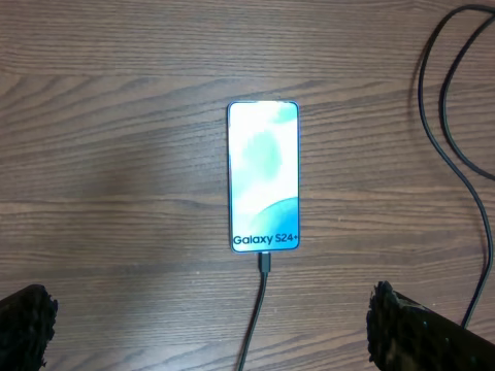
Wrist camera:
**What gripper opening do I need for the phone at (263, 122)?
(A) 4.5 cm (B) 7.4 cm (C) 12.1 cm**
(B)

